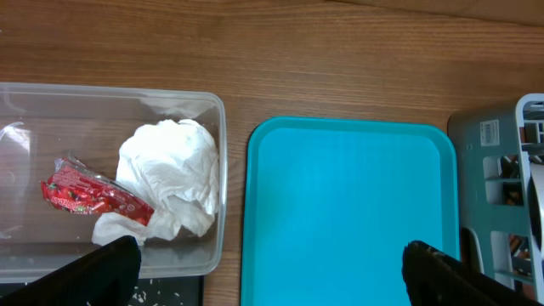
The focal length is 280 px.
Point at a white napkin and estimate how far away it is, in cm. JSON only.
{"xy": [168, 157], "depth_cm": 34.6}
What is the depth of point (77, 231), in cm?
34.5
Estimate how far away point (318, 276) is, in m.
0.373
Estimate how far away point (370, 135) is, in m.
0.408
